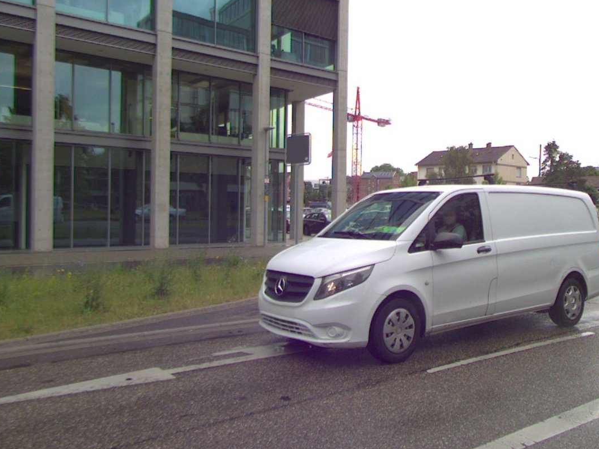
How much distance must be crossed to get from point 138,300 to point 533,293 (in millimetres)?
5878

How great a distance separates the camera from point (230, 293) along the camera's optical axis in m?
9.58

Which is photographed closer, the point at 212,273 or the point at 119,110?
the point at 212,273

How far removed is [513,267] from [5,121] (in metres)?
18.3

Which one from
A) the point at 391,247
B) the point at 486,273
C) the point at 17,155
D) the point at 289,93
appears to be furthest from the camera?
the point at 289,93

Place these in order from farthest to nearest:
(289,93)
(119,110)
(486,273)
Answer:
(289,93), (119,110), (486,273)

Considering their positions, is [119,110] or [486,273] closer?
[486,273]

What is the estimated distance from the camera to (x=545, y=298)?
6.97 metres

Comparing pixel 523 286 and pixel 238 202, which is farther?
pixel 238 202

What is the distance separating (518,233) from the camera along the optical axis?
6718 mm

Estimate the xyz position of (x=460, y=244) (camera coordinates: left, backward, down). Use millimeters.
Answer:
(-1742, -5875, 208)

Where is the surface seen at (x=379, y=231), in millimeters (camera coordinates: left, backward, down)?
(-909, -6244, 78)

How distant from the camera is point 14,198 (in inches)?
775

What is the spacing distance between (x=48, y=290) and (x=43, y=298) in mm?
548

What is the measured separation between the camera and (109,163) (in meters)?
21.3

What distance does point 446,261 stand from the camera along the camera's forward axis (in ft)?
19.7

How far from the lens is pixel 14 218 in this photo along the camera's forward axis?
774 inches

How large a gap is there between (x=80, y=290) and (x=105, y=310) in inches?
25.9

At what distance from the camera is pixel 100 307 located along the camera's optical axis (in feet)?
26.9

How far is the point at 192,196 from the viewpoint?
76.0ft

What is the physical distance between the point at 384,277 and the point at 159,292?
16.0 feet

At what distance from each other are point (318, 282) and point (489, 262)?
203 cm

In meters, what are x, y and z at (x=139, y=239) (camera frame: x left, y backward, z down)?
(7.15, -26.22, 0.65)
